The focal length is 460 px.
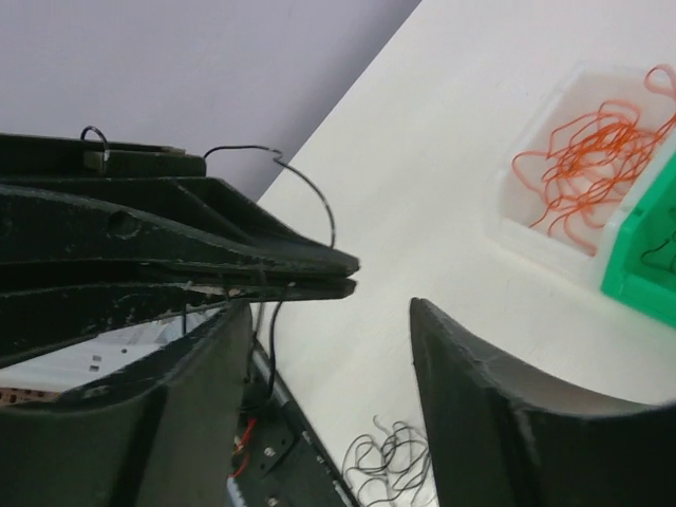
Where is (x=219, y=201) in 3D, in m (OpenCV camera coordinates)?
(-0.051, -0.023, 0.196)

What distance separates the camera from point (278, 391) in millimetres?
578

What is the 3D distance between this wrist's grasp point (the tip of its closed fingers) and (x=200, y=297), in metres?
0.04

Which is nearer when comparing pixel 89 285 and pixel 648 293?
pixel 89 285

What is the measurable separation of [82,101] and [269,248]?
0.58m

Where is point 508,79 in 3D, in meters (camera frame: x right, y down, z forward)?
(0.215, -0.219, 0.576)

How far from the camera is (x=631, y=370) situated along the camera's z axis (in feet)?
1.23

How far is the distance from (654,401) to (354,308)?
0.31m

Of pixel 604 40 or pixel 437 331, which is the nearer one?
pixel 437 331

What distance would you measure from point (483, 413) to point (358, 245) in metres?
0.52

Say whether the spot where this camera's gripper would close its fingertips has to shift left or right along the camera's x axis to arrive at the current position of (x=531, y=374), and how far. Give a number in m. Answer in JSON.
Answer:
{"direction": "right", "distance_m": 0.040}

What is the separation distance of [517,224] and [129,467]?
428 mm

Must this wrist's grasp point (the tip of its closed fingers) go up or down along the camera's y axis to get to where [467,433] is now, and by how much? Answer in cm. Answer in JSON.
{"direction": "down", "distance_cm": 2.0}

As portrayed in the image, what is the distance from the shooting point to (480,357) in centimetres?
9.4

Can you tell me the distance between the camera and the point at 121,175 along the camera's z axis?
16.8 cm

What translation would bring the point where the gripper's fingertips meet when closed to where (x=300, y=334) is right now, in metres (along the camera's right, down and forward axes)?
(-0.046, 0.089, 0.453)

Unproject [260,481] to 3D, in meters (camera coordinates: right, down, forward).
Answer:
(-0.092, 0.270, 0.537)

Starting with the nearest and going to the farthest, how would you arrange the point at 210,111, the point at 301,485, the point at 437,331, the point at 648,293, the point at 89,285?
the point at 437,331 → the point at 89,285 → the point at 648,293 → the point at 301,485 → the point at 210,111

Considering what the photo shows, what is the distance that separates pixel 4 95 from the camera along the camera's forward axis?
1.839ft

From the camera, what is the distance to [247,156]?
776mm

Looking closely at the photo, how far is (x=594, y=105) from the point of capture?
456mm

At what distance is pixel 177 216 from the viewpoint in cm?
18.0

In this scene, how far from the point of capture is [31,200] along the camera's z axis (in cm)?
12.6

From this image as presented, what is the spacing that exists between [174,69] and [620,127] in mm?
565

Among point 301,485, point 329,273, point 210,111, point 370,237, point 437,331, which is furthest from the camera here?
point 210,111

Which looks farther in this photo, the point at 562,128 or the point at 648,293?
the point at 562,128

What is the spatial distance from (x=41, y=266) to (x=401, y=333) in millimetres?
421
